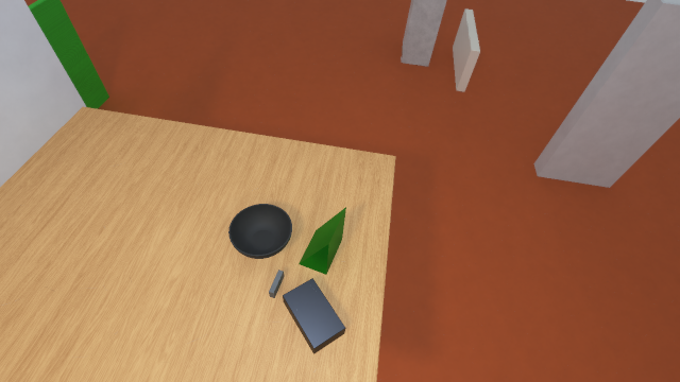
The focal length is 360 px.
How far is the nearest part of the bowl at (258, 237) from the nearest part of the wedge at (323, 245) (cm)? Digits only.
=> 5
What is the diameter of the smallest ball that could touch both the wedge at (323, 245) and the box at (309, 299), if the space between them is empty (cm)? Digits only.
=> 3
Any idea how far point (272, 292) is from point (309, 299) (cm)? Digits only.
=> 8
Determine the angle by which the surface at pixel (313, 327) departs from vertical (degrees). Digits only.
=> 90
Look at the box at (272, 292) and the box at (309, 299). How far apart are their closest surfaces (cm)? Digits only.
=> 2
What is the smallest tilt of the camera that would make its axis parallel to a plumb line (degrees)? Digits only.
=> 40
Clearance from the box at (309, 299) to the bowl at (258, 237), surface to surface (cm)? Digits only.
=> 9
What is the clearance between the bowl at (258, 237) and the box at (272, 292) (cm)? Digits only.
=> 3
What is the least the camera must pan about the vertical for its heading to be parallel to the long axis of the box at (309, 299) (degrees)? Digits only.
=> 38
